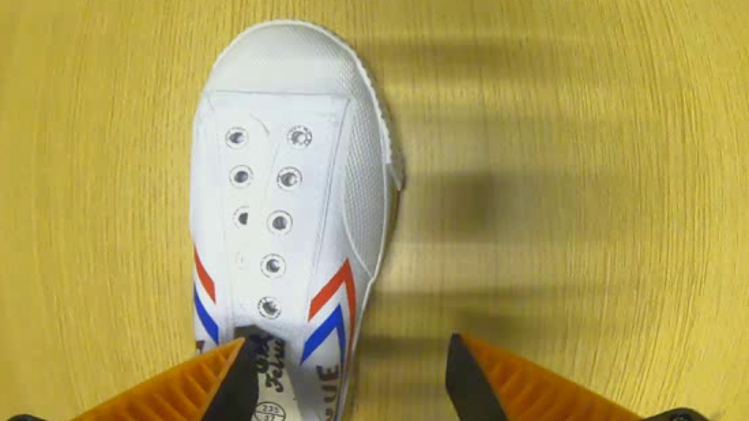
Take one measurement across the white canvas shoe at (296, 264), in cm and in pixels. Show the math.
Real size ≈ 7.7 cm
Opposite edges: (192, 264), (381, 264)
Size in pixels = 381 - 192 = 189 px
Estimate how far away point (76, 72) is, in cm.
24.7
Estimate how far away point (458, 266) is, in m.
0.204
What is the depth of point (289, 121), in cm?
17.2
